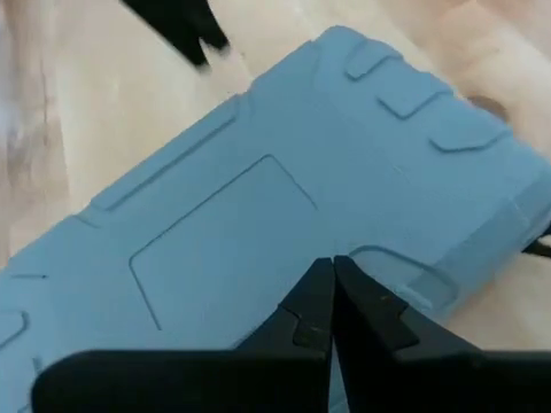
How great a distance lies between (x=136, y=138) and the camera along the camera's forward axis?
0.229m

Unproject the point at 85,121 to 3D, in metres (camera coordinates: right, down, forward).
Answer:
(-0.124, -0.056, 0.250)

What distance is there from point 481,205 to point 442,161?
1.8 centimetres

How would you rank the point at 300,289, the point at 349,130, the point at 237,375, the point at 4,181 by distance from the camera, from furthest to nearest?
the point at 4,181 > the point at 349,130 > the point at 300,289 > the point at 237,375

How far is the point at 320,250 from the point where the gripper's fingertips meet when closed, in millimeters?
7

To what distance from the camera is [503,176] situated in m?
0.103

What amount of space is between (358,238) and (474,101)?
112 mm

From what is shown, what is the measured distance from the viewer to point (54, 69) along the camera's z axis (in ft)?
0.937

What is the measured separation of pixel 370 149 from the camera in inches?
4.68

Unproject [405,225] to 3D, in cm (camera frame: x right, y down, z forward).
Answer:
(3.7, 0.5, 10.5)

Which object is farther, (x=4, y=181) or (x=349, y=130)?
(x=4, y=181)

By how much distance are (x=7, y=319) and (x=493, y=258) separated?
0.163 meters

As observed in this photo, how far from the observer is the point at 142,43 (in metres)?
0.268

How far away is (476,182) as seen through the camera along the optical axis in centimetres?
10.4

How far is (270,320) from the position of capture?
6.8 cm

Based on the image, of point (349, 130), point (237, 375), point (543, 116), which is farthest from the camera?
point (543, 116)

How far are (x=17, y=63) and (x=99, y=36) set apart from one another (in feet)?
0.245

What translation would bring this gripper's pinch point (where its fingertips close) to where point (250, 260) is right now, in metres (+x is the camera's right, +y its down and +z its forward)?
(-0.024, -0.002, 0.008)

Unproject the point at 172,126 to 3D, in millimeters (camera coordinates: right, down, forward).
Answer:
(-60, -47, 224)

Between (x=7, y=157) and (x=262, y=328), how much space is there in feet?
0.877

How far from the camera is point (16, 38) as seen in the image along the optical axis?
0.321m

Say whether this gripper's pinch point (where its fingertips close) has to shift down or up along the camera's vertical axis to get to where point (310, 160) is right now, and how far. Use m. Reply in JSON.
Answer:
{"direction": "up", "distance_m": 0.035}

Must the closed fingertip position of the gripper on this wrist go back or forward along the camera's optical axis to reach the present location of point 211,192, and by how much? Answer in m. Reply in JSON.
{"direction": "forward", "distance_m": 0.024}

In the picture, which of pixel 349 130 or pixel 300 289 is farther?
pixel 349 130

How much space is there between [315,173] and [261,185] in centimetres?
1.9

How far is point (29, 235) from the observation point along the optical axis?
0.221 metres

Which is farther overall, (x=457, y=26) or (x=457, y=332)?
(x=457, y=26)
